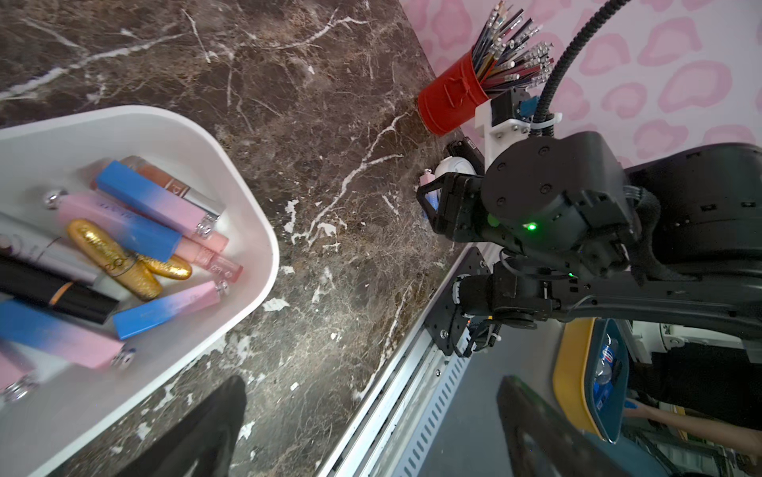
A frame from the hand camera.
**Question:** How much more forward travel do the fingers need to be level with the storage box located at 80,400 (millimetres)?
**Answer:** For the fingertips to be even with the storage box located at 80,400, the arm must advance 58 millimetres.

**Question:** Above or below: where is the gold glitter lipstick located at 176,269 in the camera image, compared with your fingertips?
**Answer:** In the camera image, the gold glitter lipstick located at 176,269 is above the fingertips.

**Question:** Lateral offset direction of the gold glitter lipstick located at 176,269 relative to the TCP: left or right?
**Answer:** Horizontally, the gold glitter lipstick located at 176,269 is offset from the gripper to the left.

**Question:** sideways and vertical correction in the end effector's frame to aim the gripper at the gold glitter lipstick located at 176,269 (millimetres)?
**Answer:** To center the gold glitter lipstick located at 176,269 on the tool axis, the gripper moves 167 millimetres left and 37 millimetres down.

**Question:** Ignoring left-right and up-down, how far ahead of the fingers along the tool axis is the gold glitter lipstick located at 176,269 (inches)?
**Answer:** Moving straight along its axis, the tool tip reaches the level of the gold glitter lipstick located at 176,269 after 5.1 inches.

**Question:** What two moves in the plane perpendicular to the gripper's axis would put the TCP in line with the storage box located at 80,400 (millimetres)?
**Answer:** The in-plane displacement from the gripper axis to the storage box located at 80,400 amounts to 209 millimetres left and 95 millimetres down.

